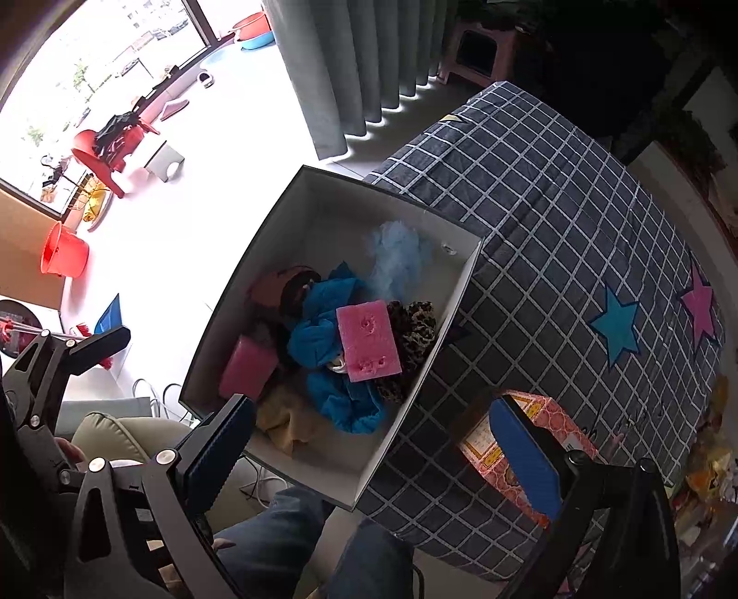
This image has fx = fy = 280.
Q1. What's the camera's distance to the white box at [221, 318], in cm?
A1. Estimated at 25.5cm.

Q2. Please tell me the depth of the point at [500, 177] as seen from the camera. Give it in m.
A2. I'd estimate 0.355m.

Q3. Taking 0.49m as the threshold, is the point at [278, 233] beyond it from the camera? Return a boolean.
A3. false

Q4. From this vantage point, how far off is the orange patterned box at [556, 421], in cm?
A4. Roughly 16.7cm.

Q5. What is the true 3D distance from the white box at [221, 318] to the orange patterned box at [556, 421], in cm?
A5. Straight line: 30.8cm.

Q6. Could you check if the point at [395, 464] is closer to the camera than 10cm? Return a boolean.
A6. false

